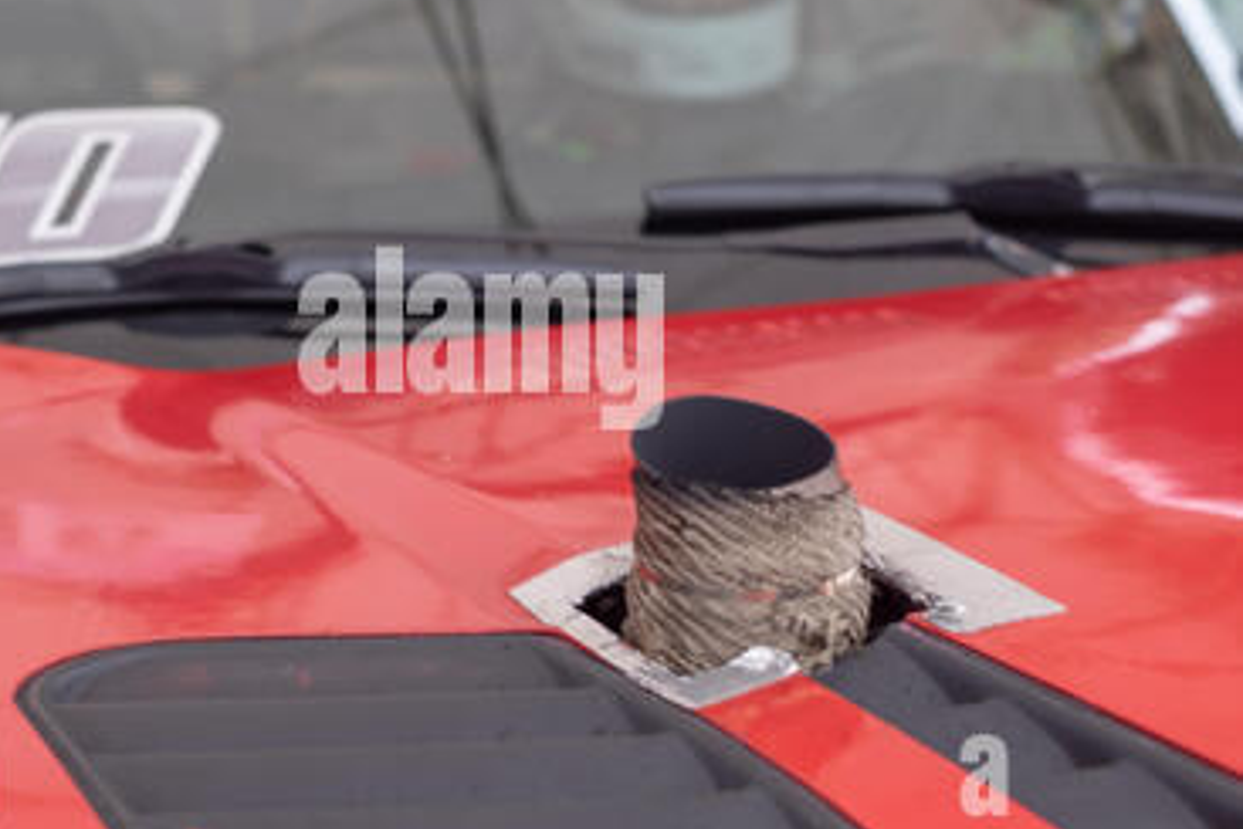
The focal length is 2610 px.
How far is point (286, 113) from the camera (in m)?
1.604
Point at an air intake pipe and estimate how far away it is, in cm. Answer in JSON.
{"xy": [743, 539], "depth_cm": 110.3}
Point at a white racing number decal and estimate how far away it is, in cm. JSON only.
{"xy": [28, 191], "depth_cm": 153.4}
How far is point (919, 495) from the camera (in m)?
1.278
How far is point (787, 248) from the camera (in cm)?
151.5
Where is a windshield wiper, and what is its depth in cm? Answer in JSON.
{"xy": [157, 282], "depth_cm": 147.3}
